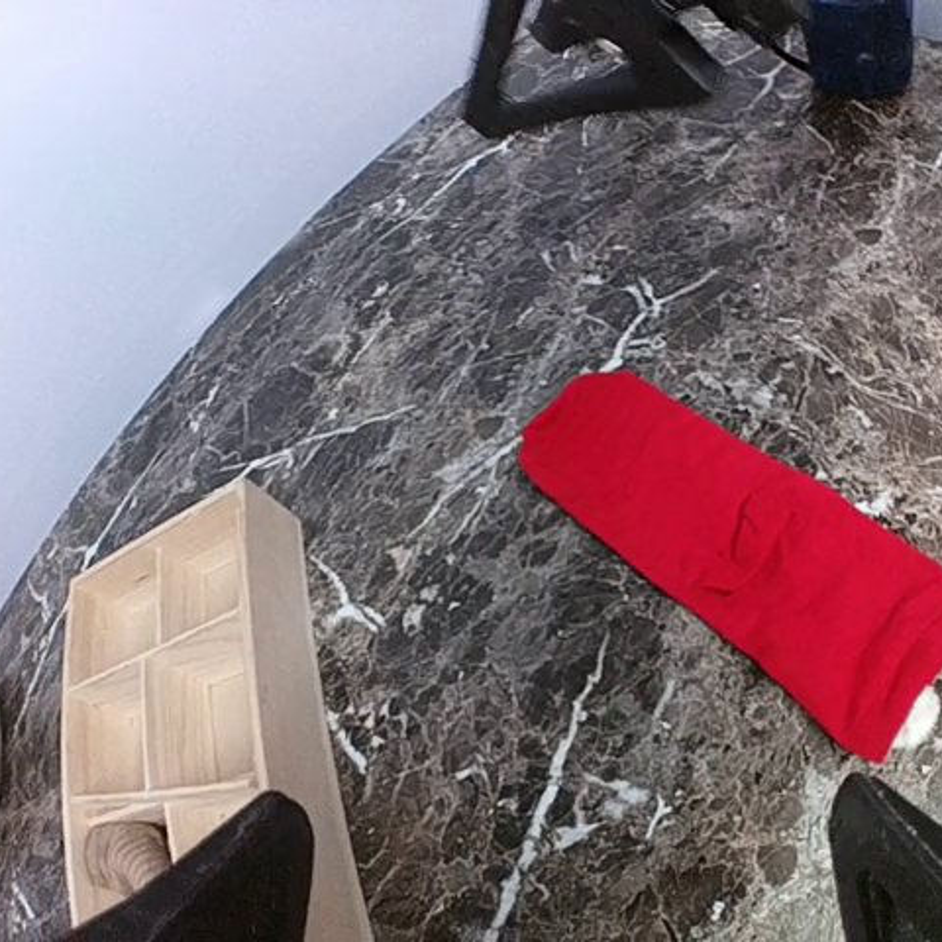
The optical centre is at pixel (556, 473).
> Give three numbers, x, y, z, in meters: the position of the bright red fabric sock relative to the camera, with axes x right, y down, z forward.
(0.105, 0.048, 0.254)
